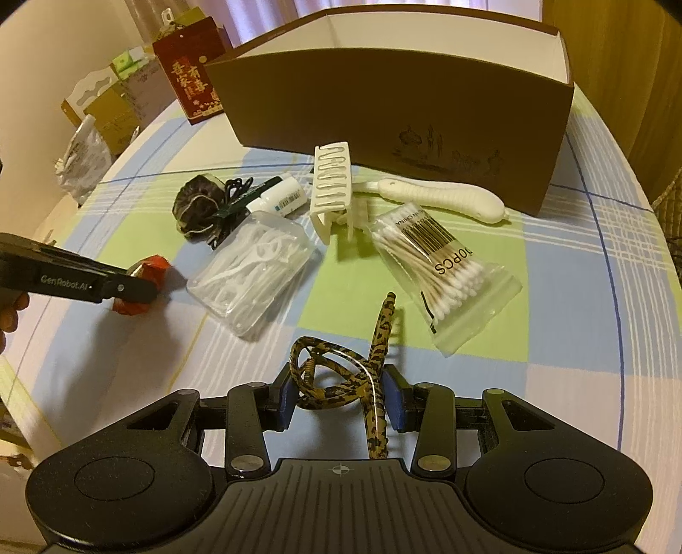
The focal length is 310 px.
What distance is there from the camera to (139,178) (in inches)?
15.30

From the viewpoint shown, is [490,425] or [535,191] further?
[535,191]

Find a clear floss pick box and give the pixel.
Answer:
(255, 268)

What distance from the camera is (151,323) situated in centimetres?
23.7

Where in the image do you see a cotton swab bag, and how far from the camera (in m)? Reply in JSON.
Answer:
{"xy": [439, 264], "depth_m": 0.182}

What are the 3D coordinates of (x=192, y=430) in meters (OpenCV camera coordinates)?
(-0.040, 0.037, 0.074)

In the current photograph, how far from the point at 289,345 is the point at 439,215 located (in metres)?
0.148

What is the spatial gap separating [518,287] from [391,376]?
0.423ft

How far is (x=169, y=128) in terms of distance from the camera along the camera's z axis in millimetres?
466

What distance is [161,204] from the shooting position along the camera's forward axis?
330 millimetres

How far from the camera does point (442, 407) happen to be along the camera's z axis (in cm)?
8.2

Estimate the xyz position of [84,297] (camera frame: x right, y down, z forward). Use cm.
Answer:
(-15.6, 0.1, 14.8)

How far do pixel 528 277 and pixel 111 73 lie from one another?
1.816 m

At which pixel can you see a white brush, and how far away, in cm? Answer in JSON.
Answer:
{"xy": [451, 197], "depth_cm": 22.8}

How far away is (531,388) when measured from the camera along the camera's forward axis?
0.157 m

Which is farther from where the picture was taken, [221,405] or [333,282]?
[333,282]

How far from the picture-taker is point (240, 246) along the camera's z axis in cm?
21.9

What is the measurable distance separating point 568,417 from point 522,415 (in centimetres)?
11.3

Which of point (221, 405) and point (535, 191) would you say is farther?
point (535, 191)

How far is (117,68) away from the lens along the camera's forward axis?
3.047ft

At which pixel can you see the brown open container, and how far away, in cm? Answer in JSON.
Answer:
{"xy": [383, 102], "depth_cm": 20.9}
